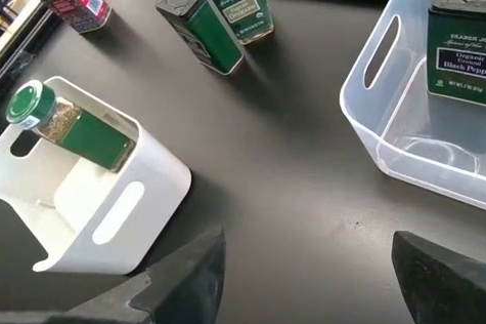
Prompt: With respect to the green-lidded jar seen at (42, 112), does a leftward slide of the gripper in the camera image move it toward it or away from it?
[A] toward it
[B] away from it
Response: [A] toward it

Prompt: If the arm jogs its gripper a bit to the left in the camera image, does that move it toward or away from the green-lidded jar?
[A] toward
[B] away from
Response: [A] toward

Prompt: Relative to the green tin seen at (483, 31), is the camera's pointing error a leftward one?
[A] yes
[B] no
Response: [A] yes

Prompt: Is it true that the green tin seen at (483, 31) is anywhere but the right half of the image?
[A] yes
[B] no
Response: [B] no

